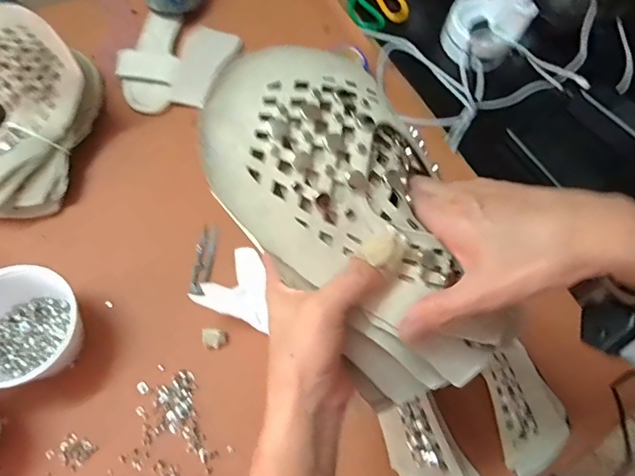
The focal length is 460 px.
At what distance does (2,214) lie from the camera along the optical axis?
1.968ft

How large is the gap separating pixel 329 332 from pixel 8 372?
1.430 ft

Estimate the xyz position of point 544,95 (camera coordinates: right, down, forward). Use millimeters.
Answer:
(420, -265, 843)

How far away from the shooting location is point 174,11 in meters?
0.766

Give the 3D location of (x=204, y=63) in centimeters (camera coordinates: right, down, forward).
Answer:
(-18.4, -28.5, 72.8)

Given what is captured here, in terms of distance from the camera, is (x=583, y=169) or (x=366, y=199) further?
(x=583, y=169)

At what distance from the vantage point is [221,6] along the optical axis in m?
0.832

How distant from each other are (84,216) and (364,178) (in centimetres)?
49.7

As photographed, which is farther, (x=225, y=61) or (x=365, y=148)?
(x=225, y=61)

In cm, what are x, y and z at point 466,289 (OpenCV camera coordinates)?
(8.6, 2.9, 26.6)

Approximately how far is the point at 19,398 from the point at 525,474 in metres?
0.576

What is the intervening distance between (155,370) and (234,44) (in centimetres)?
53.0

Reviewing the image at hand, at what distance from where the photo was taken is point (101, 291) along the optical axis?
58.3 centimetres

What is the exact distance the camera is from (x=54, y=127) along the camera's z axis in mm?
604

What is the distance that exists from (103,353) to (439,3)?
0.891 metres

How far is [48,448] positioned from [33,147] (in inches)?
14.63

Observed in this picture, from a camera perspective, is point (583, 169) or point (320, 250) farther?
point (583, 169)

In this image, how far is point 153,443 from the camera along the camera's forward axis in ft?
1.670

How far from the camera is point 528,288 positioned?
25.5cm

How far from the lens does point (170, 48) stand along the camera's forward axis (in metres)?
0.742

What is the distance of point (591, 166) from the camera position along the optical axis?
2.713 feet

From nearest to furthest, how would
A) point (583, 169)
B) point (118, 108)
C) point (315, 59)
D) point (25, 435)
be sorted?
point (315, 59)
point (25, 435)
point (118, 108)
point (583, 169)

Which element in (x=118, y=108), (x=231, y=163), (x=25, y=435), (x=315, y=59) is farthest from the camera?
(x=118, y=108)
